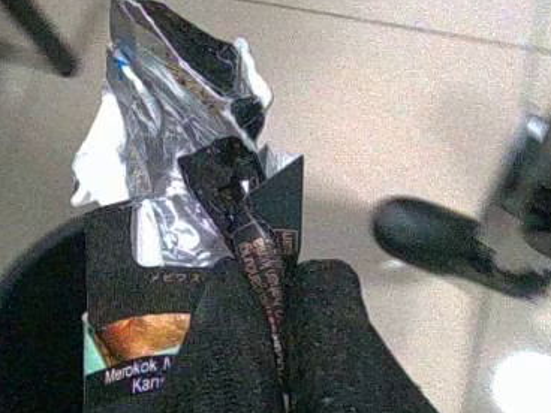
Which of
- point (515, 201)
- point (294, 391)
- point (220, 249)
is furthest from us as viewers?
point (515, 201)

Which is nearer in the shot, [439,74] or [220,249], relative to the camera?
[220,249]

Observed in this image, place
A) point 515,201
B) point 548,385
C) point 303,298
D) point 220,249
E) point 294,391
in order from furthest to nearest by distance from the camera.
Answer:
1. point 548,385
2. point 515,201
3. point 220,249
4. point 303,298
5. point 294,391

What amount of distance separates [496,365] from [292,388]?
2.103 feet

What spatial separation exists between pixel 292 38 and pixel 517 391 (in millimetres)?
476

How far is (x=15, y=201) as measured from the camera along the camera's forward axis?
28.34 inches

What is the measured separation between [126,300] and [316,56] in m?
0.671

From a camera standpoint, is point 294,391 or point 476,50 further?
point 476,50

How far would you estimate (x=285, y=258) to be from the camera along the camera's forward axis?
11.9 centimetres

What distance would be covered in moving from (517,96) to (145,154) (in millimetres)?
682

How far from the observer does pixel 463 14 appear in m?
0.761

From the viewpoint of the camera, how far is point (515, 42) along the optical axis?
0.750 meters

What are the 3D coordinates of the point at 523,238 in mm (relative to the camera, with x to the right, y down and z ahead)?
(147, 20, 373)

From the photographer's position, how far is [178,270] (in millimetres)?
114

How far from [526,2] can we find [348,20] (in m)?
0.209

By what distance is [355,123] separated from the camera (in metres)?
0.728

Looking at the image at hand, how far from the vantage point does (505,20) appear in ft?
2.484

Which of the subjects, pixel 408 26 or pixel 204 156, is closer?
pixel 204 156

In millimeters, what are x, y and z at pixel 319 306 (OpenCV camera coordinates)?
(6, 14, 87)

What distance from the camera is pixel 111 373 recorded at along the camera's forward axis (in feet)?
0.365

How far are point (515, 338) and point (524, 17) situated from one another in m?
0.379

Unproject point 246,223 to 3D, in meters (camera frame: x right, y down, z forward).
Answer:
(-0.006, 0.004, 0.121)

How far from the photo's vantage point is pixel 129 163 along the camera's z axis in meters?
0.131
